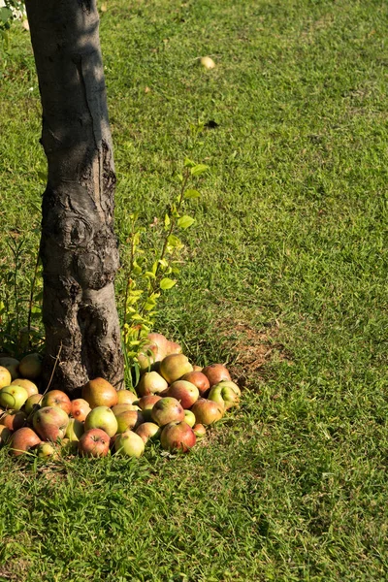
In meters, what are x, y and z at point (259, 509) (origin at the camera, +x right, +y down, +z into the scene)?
(0.27, 0.90, 3.20)

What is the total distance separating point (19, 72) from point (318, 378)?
14.8 ft

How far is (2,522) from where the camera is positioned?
120 inches

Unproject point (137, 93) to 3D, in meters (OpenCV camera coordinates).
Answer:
(-0.51, -1.78, 7.00)

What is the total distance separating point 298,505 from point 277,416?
0.59m

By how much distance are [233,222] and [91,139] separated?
2223mm

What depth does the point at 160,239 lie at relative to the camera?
202 inches

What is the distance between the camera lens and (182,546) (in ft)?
10.1

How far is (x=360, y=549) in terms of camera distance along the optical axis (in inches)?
120

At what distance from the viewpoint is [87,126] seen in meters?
3.20

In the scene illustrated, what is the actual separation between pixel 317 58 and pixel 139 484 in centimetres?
562

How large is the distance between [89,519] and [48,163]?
150 centimetres

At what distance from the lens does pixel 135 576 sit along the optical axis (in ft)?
9.60

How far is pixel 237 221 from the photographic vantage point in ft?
17.5

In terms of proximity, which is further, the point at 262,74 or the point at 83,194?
the point at 262,74

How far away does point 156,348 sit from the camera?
13.1ft

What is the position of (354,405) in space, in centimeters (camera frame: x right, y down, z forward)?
(79, 56, 379)

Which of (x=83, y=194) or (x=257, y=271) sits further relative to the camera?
(x=257, y=271)

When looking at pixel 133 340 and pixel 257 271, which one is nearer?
pixel 133 340

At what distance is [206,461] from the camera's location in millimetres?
3449

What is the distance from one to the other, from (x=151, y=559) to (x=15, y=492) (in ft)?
2.13

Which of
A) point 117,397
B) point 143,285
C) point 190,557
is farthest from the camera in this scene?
point 143,285

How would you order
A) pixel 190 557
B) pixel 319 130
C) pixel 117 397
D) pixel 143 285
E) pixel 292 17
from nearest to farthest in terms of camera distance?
pixel 190 557
pixel 117 397
pixel 143 285
pixel 319 130
pixel 292 17
